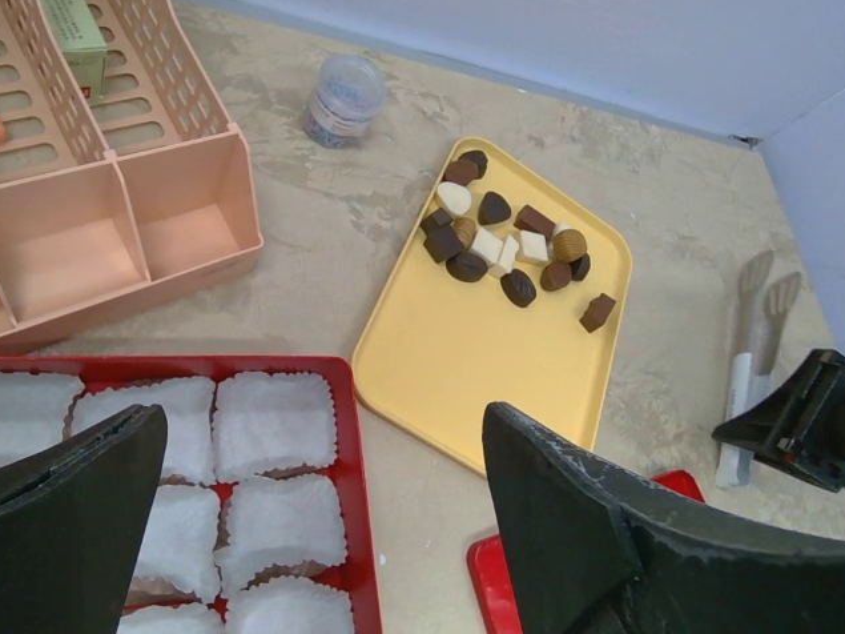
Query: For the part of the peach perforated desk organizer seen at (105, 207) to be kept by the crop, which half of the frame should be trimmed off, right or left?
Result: Right
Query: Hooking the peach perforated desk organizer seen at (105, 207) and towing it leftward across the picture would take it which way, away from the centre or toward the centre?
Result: Away from the centre
